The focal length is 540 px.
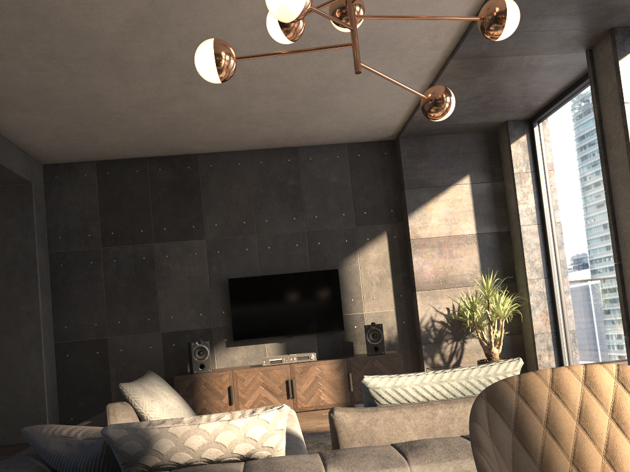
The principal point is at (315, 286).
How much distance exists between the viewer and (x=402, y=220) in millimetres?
6461

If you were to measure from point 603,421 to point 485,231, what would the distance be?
566 cm

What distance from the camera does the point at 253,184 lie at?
6.36 meters

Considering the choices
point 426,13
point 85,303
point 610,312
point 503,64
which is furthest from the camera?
point 85,303

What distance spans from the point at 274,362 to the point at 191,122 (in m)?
2.59

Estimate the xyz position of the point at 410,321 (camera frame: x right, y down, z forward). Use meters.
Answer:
(1.12, 0.42, 6.38)

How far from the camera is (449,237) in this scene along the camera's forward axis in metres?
6.29

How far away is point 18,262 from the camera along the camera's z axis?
19.0ft

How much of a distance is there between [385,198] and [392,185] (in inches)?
7.3

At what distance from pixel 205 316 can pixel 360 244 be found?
1985 millimetres

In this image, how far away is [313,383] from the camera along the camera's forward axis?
5.71 meters

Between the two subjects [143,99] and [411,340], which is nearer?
[143,99]

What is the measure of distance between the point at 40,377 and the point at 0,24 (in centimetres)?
357

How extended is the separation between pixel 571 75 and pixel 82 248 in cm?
536

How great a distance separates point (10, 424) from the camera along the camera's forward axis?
5664 millimetres

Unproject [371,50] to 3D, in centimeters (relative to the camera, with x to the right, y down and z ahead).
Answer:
(44, -186, 429)

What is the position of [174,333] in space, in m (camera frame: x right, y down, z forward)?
(-1.59, 0.54, 6.16)

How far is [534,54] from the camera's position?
4533 millimetres

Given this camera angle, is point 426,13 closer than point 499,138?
Yes

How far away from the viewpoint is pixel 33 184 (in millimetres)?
5882

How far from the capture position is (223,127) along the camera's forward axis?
5608mm

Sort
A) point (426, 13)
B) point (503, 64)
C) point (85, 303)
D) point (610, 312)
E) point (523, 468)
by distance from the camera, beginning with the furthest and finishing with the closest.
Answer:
point (85, 303) → point (610, 312) → point (503, 64) → point (426, 13) → point (523, 468)

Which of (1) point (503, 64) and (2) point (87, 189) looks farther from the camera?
(2) point (87, 189)
